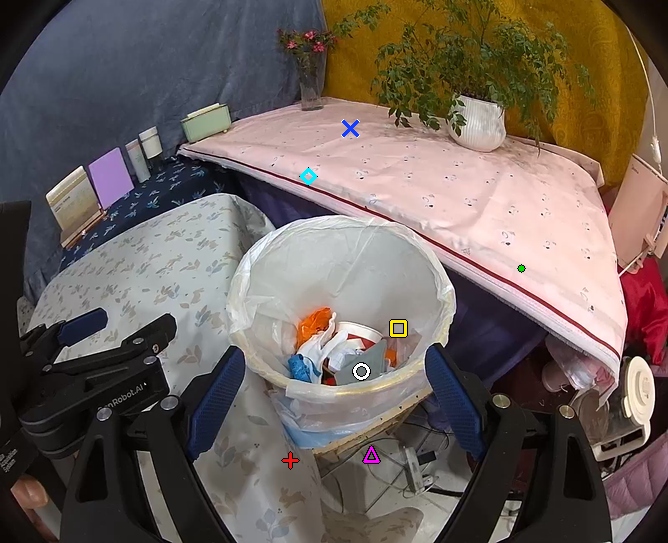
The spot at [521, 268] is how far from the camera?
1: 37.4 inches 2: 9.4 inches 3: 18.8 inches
2
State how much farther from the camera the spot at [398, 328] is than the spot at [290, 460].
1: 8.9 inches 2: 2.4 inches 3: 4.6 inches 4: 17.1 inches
1
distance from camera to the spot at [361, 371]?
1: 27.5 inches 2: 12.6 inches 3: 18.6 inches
2
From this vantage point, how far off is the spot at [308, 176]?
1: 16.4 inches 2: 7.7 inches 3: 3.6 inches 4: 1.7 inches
1
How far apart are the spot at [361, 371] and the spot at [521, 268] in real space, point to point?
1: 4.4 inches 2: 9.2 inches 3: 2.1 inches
2
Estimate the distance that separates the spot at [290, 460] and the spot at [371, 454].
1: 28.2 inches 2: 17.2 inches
1
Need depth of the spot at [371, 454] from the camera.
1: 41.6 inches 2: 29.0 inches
2
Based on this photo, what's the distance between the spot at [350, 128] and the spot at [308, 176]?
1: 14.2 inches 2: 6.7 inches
1
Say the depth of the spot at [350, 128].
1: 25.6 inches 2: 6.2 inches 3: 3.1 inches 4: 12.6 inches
1
